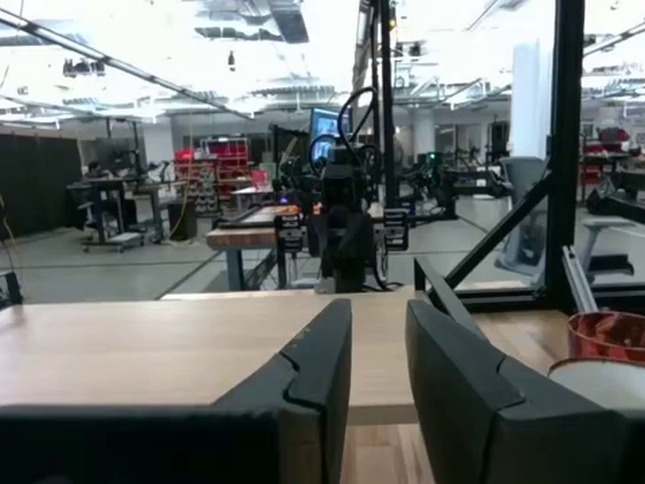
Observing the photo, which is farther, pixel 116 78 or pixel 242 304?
pixel 116 78

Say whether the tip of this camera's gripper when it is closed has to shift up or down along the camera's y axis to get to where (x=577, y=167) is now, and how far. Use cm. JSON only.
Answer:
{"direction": "up", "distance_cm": 13.9}

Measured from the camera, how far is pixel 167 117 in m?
5.240

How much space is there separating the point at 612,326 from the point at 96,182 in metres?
5.587

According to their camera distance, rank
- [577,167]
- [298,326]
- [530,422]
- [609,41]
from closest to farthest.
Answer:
1. [530,422]
2. [298,326]
3. [577,167]
4. [609,41]

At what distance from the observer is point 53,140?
5.009 metres

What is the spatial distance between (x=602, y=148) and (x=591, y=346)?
16.307 ft

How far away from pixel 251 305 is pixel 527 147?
3.734m

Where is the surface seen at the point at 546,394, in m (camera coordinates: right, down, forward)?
(0.032, 0.022, 0.060)

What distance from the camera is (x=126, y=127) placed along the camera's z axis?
204.02 inches

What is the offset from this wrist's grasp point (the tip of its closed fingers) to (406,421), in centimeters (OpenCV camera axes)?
(2.9, 7.6, 12.1)

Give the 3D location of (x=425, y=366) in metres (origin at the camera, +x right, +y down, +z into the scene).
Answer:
(0.020, 0.025, 0.085)

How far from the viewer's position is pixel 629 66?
430.3 cm

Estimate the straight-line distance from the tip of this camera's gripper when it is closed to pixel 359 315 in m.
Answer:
0.251

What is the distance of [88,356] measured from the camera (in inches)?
12.35

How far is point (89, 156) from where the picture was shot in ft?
17.151

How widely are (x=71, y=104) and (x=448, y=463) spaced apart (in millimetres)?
5810

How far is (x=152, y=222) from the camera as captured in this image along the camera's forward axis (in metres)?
5.588

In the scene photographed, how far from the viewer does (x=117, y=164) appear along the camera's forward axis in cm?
516.9

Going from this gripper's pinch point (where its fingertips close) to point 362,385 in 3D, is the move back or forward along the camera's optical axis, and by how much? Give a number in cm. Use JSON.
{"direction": "forward", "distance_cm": 14.2}

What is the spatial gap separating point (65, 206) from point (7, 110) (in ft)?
3.676

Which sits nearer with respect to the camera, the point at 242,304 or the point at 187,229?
the point at 242,304

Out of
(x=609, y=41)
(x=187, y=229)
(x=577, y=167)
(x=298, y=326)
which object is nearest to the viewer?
(x=298, y=326)

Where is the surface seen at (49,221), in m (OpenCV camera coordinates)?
(-3.034, -0.231, 4.969)

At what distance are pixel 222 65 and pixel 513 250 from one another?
384.9 cm

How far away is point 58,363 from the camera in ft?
0.999

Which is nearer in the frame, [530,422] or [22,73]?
[530,422]
